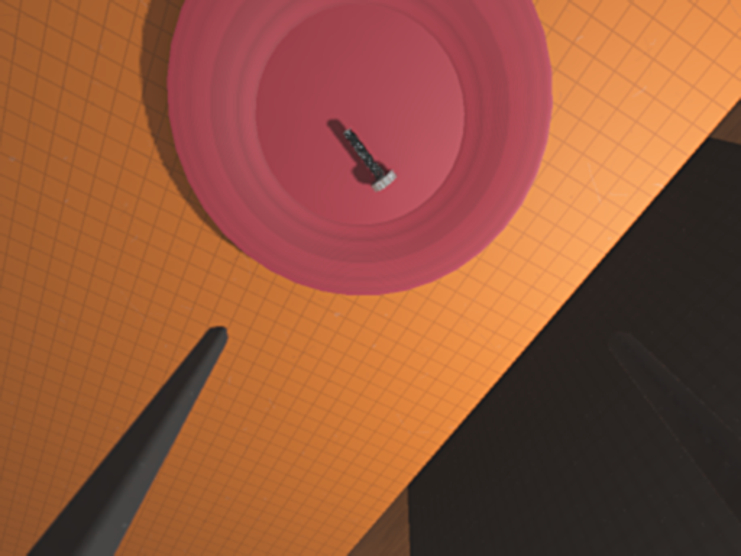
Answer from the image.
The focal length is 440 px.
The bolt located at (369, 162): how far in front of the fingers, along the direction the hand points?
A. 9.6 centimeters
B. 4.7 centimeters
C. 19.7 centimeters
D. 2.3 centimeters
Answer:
C.
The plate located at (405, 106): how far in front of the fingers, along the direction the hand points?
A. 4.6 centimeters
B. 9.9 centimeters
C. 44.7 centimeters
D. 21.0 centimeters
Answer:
D.
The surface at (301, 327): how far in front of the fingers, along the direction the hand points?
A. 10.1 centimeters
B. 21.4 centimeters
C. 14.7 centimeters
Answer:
B.
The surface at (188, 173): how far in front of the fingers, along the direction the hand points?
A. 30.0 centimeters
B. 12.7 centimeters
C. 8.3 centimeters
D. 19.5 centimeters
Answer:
D.
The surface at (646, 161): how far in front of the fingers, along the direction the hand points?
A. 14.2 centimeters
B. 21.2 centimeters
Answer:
B.
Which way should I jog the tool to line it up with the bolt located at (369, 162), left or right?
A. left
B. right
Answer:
A.
